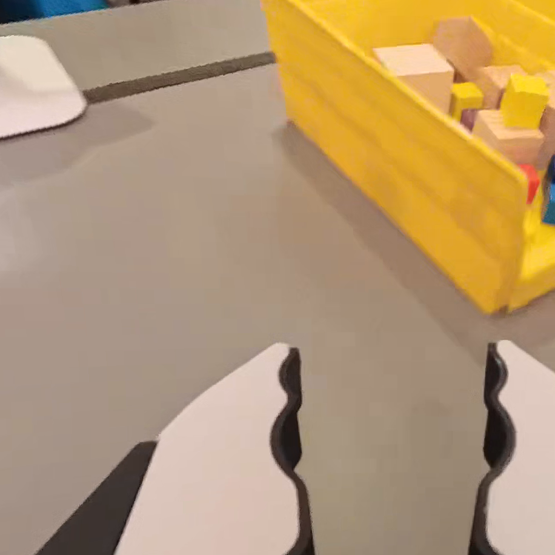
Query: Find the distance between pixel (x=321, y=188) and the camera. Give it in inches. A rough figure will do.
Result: Pixel (x=321, y=188) sits about 15 inches away.
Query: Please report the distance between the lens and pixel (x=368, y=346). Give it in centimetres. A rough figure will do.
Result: Roughly 28 centimetres.
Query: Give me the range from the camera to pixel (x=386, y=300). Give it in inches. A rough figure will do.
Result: I'd estimate 12 inches.
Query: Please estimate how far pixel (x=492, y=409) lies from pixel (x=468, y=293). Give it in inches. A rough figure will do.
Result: Close to 9 inches.
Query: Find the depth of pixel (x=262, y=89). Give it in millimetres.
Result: Somewhere near 507 millimetres.
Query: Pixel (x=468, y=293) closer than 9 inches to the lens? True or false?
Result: false
